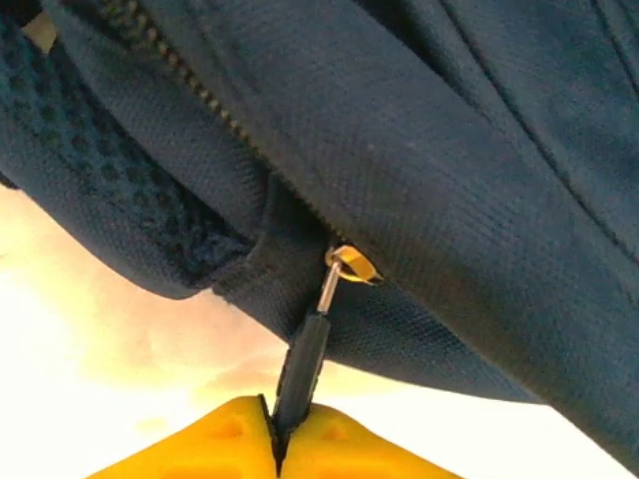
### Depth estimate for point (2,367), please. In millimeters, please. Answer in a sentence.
Relative to the camera, point (2,367) sits at a depth of 128 millimeters.

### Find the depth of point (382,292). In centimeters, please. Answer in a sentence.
In this image, the depth of point (382,292) is roughly 10.1 centimeters.

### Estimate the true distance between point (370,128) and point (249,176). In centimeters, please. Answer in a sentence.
The actual distance between point (370,128) and point (249,176) is close to 2.6 centimeters.

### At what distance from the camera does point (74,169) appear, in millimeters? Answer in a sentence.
Looking through the camera, point (74,169) is about 90 millimeters away.

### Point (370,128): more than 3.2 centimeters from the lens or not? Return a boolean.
true

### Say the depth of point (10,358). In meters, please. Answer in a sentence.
Measured from the camera, point (10,358) is 0.127 meters away.

